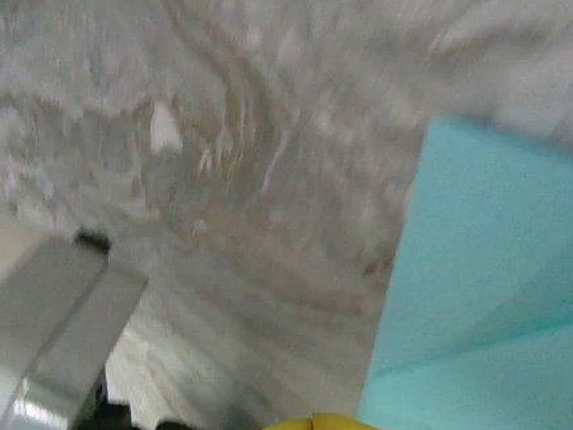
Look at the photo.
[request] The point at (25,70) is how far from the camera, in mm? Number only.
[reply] 281
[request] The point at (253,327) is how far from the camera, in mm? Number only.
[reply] 162
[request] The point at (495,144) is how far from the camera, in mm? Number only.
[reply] 96
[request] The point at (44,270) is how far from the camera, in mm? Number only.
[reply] 98
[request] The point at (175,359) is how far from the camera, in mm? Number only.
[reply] 205
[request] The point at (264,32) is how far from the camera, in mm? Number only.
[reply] 139
